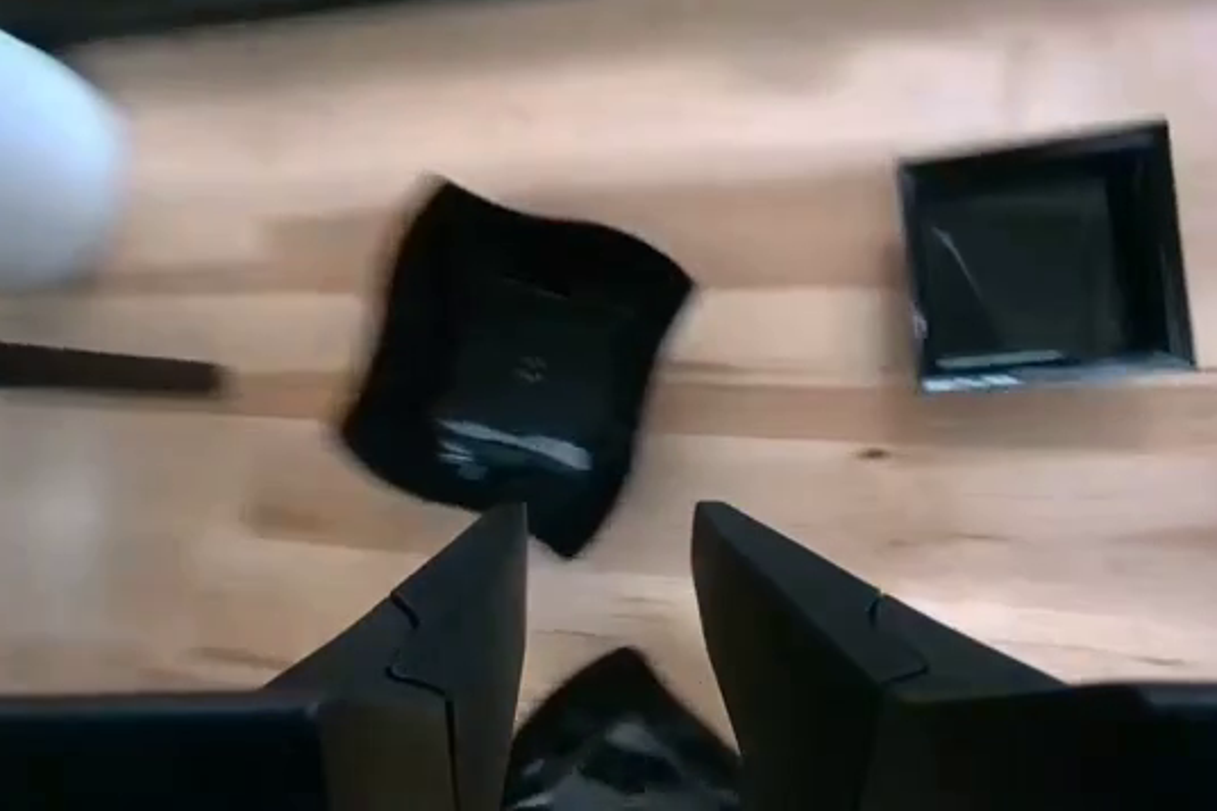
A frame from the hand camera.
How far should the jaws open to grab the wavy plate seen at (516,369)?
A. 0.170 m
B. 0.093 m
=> B
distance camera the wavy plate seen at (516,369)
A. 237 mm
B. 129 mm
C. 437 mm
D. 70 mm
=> A
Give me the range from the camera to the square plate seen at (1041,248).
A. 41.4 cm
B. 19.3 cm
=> B
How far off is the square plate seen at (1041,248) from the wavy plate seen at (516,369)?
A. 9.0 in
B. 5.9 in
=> B
